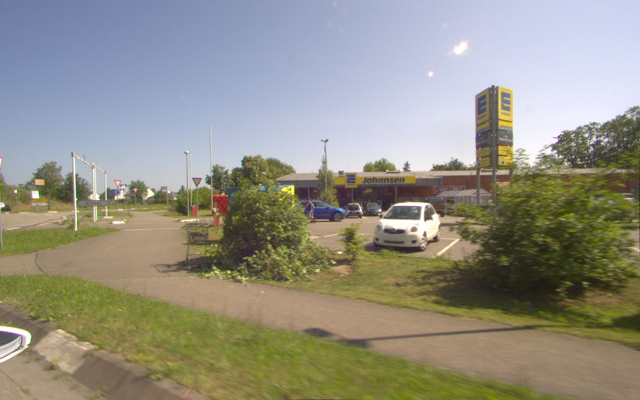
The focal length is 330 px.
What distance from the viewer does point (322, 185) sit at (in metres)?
38.9

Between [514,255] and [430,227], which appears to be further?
[430,227]

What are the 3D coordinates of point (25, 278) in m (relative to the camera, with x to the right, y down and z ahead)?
(-5.67, 1.34, 6.28)

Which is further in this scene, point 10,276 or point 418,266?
point 418,266

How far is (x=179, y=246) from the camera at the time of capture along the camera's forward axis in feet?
40.8

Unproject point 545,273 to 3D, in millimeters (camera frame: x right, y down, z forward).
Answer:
(4000, 1148, 5813)

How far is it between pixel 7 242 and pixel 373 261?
42.1 ft

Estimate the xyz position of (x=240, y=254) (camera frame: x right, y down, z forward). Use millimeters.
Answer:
(-2138, 1254, 8752)

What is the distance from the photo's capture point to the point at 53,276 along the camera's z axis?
278 inches

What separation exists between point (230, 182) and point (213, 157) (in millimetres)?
52603

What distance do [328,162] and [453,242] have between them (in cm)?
2743

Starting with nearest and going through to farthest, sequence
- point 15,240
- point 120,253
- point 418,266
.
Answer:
point 418,266 → point 120,253 → point 15,240

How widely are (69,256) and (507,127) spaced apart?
878 inches

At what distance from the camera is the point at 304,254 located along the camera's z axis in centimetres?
953

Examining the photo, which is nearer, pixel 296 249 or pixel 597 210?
pixel 597 210

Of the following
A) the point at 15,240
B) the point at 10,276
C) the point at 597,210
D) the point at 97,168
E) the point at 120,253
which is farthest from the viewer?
the point at 97,168

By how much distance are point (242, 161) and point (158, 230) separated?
6191 cm

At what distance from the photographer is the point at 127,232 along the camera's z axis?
55.8ft

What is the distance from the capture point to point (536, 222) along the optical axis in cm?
588

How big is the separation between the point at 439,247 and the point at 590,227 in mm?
6120

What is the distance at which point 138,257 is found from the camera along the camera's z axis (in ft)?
32.7

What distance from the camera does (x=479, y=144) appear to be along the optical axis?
2105 cm

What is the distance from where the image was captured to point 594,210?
6201mm
